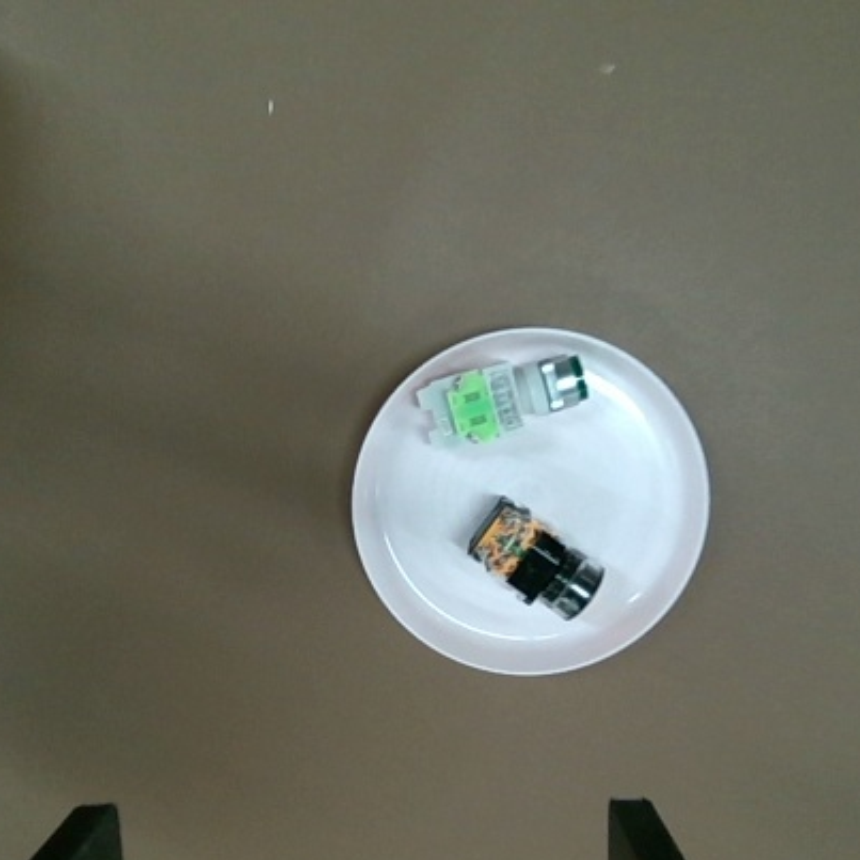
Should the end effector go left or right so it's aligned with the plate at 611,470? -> Right.
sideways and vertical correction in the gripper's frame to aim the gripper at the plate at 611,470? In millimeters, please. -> 115 millimeters right and 51 millimeters up.
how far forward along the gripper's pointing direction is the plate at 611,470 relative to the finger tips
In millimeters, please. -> Roughly 280 millimeters.
